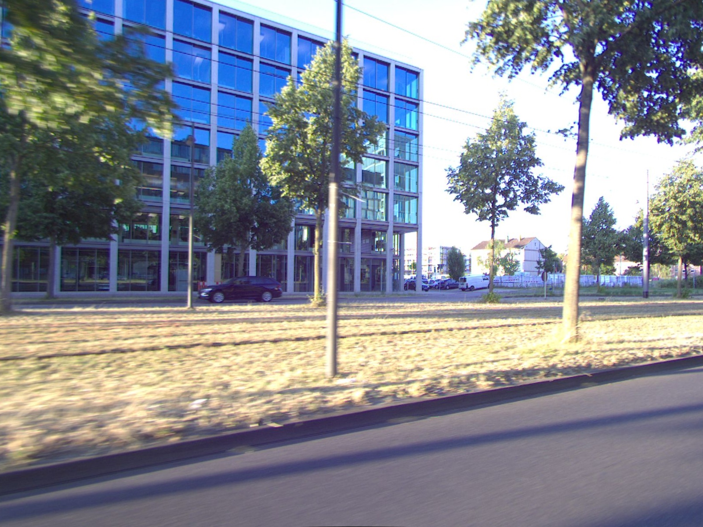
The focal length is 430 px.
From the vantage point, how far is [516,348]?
7318 mm

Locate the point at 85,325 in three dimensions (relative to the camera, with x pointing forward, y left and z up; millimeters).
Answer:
(9838, 6001, -1354)

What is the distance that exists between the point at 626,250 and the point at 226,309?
53.8m

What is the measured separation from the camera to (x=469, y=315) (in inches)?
508

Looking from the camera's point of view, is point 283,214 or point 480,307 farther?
point 283,214

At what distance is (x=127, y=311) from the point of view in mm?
13368

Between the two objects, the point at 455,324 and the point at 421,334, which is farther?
the point at 455,324

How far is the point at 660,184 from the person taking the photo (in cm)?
3174

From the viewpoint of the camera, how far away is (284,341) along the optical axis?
26.6 feet

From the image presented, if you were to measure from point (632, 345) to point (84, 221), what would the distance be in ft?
88.2

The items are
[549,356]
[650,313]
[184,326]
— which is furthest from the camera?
[650,313]

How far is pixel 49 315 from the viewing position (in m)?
11.7

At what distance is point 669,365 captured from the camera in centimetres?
682

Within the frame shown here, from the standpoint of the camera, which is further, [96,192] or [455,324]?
[96,192]

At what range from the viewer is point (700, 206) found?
30935 mm

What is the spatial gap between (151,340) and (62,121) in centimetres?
467

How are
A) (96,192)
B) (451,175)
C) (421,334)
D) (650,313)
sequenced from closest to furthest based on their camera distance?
(421,334) < (650,313) < (451,175) < (96,192)

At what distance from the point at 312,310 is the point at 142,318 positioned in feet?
17.0

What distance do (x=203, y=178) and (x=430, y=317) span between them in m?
20.8

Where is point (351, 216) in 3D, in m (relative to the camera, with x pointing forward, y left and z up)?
(45.45, -0.02, 4.76)

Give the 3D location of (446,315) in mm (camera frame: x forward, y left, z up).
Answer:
(12994, -2857, -1525)

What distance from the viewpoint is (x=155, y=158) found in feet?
118

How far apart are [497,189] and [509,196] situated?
104cm
